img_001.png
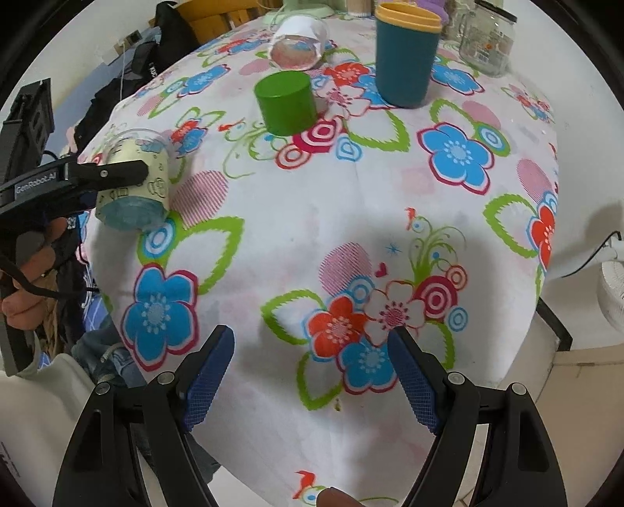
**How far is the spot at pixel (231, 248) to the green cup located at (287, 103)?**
12.5 centimeters

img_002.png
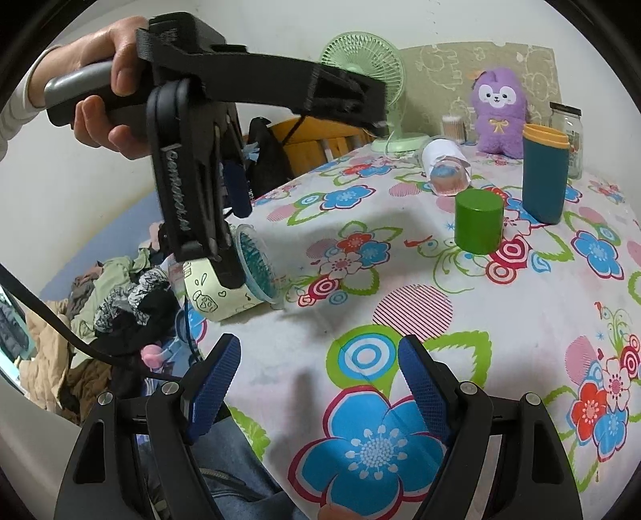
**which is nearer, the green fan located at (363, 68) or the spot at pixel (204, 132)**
The spot at pixel (204, 132)

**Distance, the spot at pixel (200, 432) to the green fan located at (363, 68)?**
61.1 centimeters

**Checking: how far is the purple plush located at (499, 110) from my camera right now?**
32.2 centimeters

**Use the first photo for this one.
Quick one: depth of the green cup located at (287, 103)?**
16.2 centimeters

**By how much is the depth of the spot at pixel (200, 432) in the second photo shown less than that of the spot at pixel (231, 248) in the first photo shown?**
10.6 centimeters

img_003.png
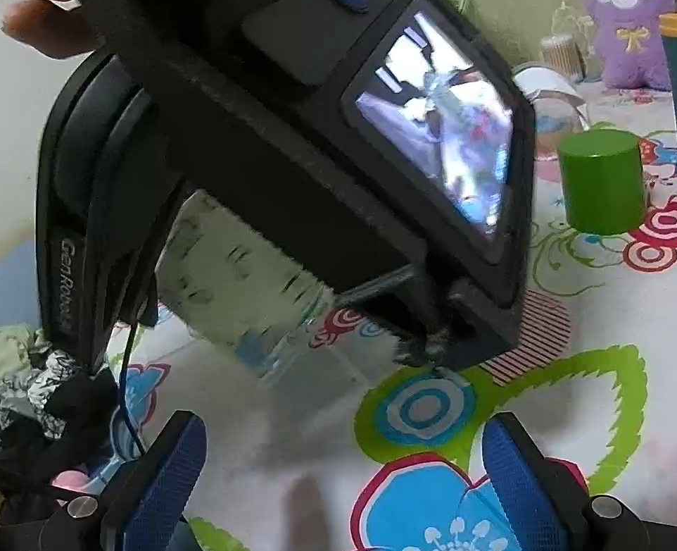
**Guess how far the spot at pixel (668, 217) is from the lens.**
19.1 centimeters

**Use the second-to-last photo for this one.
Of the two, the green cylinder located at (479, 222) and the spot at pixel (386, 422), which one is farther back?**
The green cylinder located at (479, 222)

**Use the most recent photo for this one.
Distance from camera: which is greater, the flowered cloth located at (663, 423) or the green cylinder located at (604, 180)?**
The green cylinder

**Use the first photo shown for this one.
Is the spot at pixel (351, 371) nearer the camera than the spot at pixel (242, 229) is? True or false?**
True

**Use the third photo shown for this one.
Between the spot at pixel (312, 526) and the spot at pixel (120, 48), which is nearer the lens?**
The spot at pixel (120, 48)

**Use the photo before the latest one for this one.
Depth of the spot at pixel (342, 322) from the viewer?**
18.7 centimeters

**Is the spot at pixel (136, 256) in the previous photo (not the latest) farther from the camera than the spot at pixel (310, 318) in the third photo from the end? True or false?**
True

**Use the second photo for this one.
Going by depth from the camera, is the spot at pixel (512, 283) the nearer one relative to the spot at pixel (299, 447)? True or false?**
False

